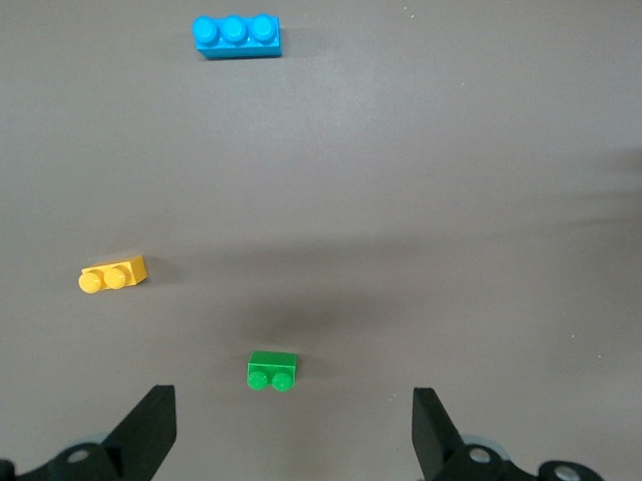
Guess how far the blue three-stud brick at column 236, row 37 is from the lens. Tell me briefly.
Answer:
Close to 0.440 meters.
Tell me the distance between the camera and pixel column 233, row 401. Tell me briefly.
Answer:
0.578 meters or so.
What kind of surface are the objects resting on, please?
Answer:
A plain, smooth grey surface
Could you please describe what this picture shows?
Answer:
Blue, yellow and green toy bricks lie spread out on a plain grey surface, with two black gripper fingers reaching in from the bottom corners.
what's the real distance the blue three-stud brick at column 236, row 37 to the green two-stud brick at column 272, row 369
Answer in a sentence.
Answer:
That's roughly 0.403 meters.
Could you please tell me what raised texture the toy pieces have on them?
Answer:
Round studs
